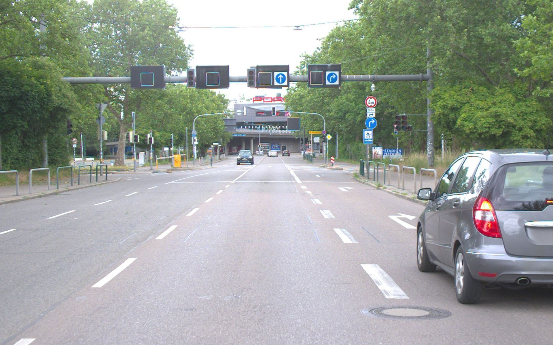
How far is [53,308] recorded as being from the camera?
9.52 meters

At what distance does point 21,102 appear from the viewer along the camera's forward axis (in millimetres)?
45116

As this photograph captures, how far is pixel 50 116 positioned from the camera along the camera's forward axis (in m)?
51.3

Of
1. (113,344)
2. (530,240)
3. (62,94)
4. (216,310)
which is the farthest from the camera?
(62,94)

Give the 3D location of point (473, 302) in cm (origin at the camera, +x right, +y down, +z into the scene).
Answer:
(189, 126, 937)

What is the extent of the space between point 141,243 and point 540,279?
847 cm

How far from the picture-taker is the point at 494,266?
885 centimetres

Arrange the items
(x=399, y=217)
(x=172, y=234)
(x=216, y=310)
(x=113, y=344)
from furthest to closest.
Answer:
(x=399, y=217) → (x=172, y=234) → (x=216, y=310) → (x=113, y=344)

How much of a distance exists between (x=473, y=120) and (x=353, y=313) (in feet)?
116

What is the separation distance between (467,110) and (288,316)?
36.9 meters

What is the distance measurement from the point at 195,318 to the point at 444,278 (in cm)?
390

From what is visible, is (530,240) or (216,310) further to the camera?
(216,310)

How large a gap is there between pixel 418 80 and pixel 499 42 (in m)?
17.8

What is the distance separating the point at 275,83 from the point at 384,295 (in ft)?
144

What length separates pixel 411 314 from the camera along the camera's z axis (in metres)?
9.26

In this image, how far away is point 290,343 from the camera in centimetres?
788

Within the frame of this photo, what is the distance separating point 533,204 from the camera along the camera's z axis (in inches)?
356

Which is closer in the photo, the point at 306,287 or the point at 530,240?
the point at 530,240

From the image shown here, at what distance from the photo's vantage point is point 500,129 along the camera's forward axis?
1683 inches

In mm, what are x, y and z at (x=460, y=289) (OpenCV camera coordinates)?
(2073, 1339, 10972)

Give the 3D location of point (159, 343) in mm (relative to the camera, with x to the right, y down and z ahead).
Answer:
(-930, 1394, 7940)

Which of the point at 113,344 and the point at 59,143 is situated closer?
the point at 113,344

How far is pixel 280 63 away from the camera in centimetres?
5376
